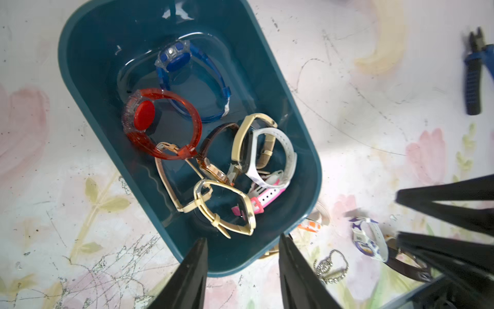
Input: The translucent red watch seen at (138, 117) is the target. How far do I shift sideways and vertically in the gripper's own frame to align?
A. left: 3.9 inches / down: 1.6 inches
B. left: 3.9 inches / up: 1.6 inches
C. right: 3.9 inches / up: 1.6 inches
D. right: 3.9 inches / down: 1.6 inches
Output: B. left: 3.9 inches / up: 1.6 inches
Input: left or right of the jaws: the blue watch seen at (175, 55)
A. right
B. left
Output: B. left
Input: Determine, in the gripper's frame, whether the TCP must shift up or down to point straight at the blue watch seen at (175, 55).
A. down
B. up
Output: B. up
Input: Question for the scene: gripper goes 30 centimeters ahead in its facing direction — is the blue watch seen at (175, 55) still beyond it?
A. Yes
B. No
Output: B. No
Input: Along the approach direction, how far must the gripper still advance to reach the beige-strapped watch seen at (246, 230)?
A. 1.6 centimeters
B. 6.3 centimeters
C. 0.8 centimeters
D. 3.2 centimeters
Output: B. 6.3 centimeters
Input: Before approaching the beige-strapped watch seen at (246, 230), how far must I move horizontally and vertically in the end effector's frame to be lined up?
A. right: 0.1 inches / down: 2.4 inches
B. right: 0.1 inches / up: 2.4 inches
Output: A. right: 0.1 inches / down: 2.4 inches
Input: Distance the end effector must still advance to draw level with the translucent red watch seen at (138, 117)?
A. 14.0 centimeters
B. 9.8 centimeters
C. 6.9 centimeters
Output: B. 9.8 centimeters
